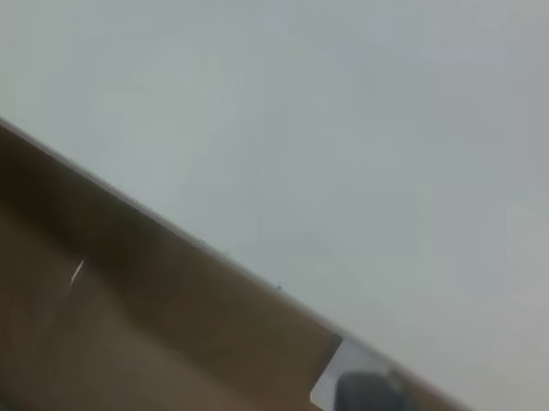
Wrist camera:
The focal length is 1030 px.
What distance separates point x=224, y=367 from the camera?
54.8 in
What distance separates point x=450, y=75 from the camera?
15.4 in
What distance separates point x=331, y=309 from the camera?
14.6 in
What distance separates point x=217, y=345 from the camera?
55.0 in
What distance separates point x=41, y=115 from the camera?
14.6 in
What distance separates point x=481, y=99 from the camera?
15.4 in
